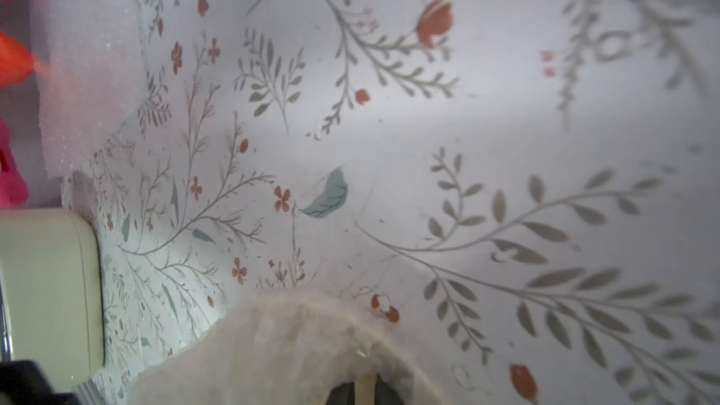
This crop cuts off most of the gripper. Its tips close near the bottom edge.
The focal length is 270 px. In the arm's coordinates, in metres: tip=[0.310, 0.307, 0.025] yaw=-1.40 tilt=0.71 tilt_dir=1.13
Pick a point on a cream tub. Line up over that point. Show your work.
Cream tub: pixel (49, 287)
Where the gripper would land: (375, 375)
Error right in the picture: about -0.380 m
Error up in the picture: about -0.022 m (as if seen from straight overhead; perspective puts the point's pixel above the landing spot)
Picture right, in the arm's axes = (cos(yaw), sin(yaw)) = (cos(-1.40), sin(-1.40)) = (0.170, -0.985)
Picture up, in the arm's axes = (-sin(yaw), cos(yaw)) = (0.985, 0.170)
Move = error right * picture right + error up * picture up = -0.380 * (0.170, -0.985) + (-0.022) * (0.985, 0.170) = (-0.086, 0.371) m
Target = tip + move = (0.310, 0.307) + (-0.086, 0.371) = (0.224, 0.678) m
Length of the move = sqrt((-0.086)^2 + 0.371^2) = 0.381 m
Lined up to begin with (within 0.02 m)? 0.381 >= 0.02, so no
